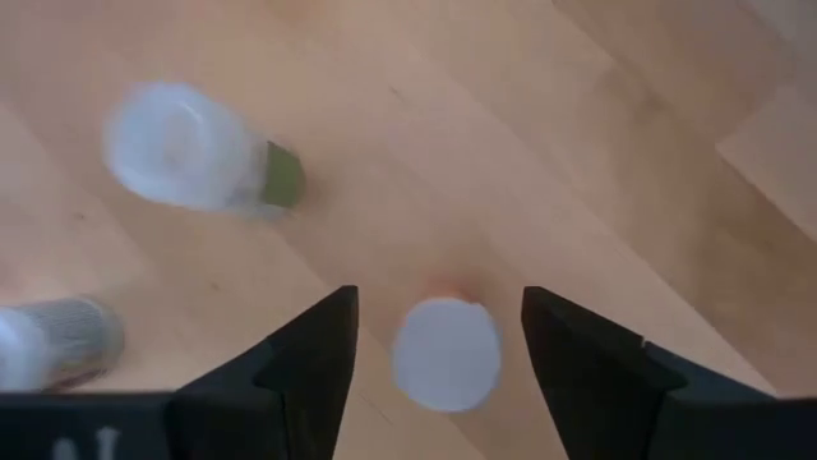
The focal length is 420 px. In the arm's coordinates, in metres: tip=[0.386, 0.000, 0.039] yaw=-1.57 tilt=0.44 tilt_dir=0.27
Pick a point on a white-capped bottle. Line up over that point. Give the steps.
White-capped bottle: pixel (444, 354)
Where the gripper would land: (446, 301)
Gap right in the picture ~ 0.000 m
Gap up in the picture ~ -0.011 m
Picture right, in the arm's axes = (cos(yaw), sin(yaw)) = (cos(-1.57), sin(-1.57)) = (0.001, -1.000)
Picture up, in the arm's axes = (-sin(yaw), cos(yaw)) = (1.000, 0.001)
Move = gap right * picture right + gap up * picture up = 0.000 * (0.001, -1.000) + (-0.011) * (1.000, 0.001) = (-0.011, 0.000) m
Target = tip + move = (0.386, 0.000) + (-0.011, 0.000) = (0.375, 0.000) m
Length of the move = sqrt((-0.011)**2 + 0.000**2) = 0.011 m
Already lined up (within 0.02 m)? 0.011 < 0.02, so yes
